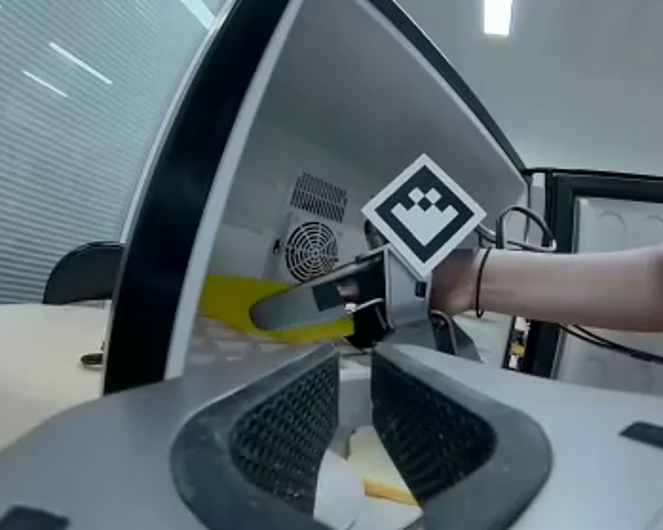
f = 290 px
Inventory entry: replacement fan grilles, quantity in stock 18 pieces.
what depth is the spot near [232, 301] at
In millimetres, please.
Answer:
247
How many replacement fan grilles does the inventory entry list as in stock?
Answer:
18 pieces
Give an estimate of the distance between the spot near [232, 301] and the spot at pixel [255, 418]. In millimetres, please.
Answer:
183
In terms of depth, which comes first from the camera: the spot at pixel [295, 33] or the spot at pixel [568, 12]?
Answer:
spot at pixel [295, 33]
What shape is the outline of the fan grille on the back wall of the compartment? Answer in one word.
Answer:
Round
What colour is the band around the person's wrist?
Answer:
The band around the wrist is black.
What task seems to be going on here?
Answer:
Handling items in a fridge
